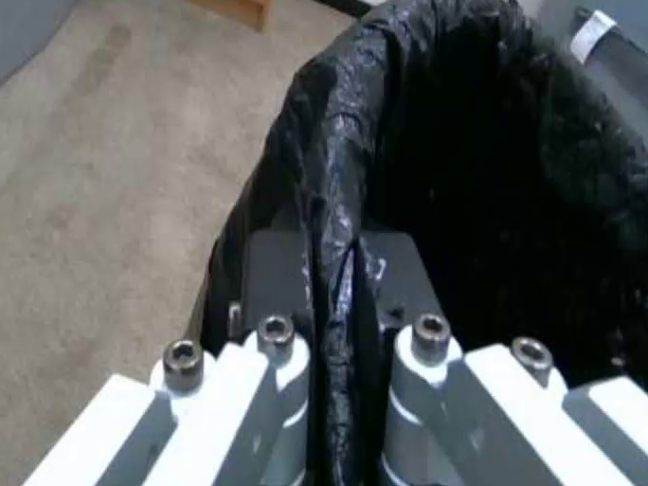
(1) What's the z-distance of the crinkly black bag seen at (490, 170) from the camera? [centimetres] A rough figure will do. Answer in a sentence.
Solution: The estimated depth of the crinkly black bag seen at (490, 170) from the camera is 21 centimetres.
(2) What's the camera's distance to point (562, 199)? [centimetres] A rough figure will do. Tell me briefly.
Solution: The range from the camera to point (562, 199) is 22 centimetres.
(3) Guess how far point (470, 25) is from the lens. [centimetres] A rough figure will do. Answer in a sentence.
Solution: From where the picture was taken, point (470, 25) is about 17 centimetres away.
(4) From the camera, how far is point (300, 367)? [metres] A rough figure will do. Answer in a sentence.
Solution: Relative to the camera, point (300, 367) sits at a depth of 0.08 metres.
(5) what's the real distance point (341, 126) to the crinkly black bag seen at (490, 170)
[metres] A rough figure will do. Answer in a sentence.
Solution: The distance of point (341, 126) from the crinkly black bag seen at (490, 170) is about 0.12 metres.
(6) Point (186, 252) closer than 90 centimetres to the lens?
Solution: Yes.
